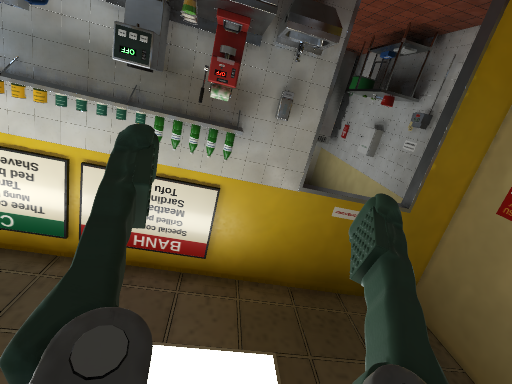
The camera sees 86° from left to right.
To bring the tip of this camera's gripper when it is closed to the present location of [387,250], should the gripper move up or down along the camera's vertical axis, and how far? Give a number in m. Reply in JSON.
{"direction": "down", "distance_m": 0.026}

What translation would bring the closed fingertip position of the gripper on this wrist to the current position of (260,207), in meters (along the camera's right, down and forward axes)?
(0.042, 0.161, 2.639)

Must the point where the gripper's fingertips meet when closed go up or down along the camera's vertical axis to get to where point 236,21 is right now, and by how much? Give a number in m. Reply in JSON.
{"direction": "up", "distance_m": 1.097}

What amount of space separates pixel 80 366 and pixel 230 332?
262.2 centimetres

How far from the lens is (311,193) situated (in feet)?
9.104

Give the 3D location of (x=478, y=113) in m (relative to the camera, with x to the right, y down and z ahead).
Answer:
(2.155, -0.760, 2.648)

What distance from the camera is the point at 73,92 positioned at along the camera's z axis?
2.012 meters

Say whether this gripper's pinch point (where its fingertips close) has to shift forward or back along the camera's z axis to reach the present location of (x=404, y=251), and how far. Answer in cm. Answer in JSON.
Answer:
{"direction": "back", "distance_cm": 2.6}

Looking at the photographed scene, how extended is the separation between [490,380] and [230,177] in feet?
9.551

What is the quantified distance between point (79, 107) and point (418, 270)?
3855 millimetres

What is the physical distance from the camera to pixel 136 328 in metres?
0.054

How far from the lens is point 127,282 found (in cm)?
263.0

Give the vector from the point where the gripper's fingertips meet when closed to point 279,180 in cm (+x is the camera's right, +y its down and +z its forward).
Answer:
(22.7, -10.9, 254.7)

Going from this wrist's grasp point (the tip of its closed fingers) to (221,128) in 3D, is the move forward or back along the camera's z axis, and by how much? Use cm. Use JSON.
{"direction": "forward", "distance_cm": 206.3}

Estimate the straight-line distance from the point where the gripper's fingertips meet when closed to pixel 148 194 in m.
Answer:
0.057

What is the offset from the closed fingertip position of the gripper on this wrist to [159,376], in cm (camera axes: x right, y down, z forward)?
(-66.1, 126.2, 172.9)

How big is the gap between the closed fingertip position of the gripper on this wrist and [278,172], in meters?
2.533

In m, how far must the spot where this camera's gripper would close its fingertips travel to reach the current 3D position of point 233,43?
2.163

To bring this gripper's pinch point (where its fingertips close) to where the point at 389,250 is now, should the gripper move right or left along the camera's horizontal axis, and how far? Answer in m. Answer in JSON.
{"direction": "right", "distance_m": 0.047}

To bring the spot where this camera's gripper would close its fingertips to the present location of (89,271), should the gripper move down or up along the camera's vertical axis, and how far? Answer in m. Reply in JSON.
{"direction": "down", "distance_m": 0.022}
